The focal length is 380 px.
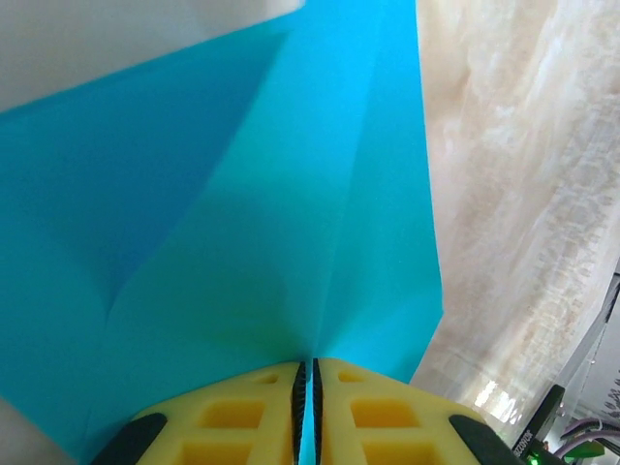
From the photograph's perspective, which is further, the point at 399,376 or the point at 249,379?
the point at 399,376

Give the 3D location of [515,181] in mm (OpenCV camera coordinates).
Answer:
(84, -22, 150)

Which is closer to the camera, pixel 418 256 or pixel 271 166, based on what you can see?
pixel 271 166

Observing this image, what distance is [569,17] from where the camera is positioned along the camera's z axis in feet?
0.441

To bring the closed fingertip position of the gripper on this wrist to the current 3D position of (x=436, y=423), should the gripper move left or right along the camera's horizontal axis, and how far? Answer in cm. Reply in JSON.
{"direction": "right", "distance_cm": 2.1}

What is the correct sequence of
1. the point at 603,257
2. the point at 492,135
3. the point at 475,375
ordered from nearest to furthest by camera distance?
1. the point at 492,135
2. the point at 475,375
3. the point at 603,257

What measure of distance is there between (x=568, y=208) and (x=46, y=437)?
25.4cm

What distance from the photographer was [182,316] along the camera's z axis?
0.217 ft

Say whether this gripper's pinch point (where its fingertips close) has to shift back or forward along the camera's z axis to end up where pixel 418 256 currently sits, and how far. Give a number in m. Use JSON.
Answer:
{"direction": "forward", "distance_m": 0.023}

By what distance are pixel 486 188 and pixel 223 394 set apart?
11.2 cm

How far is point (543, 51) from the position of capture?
130 millimetres

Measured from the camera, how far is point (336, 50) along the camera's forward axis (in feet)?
0.232

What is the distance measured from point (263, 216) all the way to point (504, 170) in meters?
0.107

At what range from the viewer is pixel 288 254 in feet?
0.260

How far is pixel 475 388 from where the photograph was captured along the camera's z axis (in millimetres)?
208

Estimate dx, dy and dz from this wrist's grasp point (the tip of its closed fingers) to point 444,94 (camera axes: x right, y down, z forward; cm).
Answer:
(3.6, -7.1, 0.4)

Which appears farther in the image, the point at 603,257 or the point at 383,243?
the point at 603,257

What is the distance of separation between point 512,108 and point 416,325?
0.266 ft

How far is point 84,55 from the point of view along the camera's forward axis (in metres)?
0.046

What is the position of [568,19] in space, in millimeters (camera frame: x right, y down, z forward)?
(94, -77, 134)

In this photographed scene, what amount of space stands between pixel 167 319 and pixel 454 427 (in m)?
0.050

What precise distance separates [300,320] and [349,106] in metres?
0.048

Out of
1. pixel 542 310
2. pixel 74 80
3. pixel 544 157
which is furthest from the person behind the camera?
pixel 542 310

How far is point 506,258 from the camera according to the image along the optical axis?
0.171 m

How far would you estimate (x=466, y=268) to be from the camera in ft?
0.477

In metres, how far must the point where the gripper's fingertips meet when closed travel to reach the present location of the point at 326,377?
0.018

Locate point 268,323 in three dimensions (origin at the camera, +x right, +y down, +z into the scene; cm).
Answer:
(-0.7, 1.9, 8.1)
